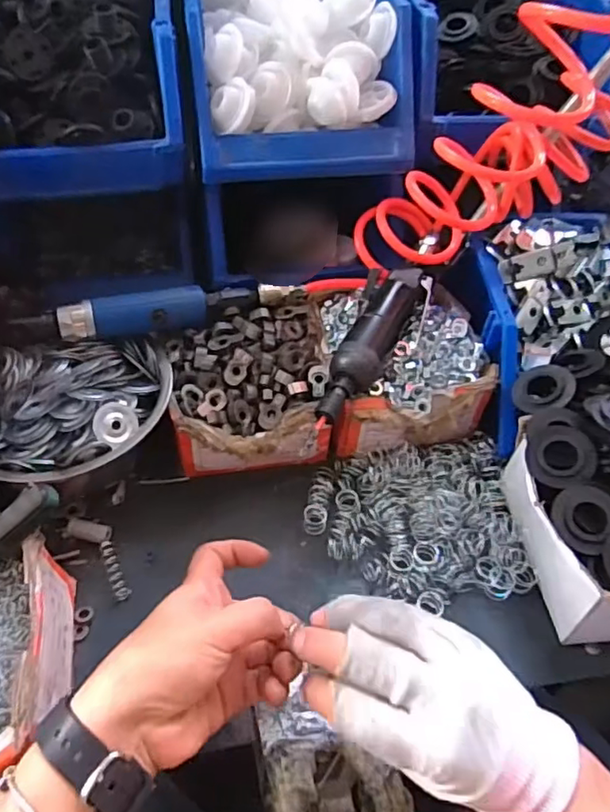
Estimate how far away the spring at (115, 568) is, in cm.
44.8
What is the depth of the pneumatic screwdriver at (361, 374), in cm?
48.7
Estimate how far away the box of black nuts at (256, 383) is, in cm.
51.9
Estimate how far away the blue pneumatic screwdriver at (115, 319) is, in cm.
50.3
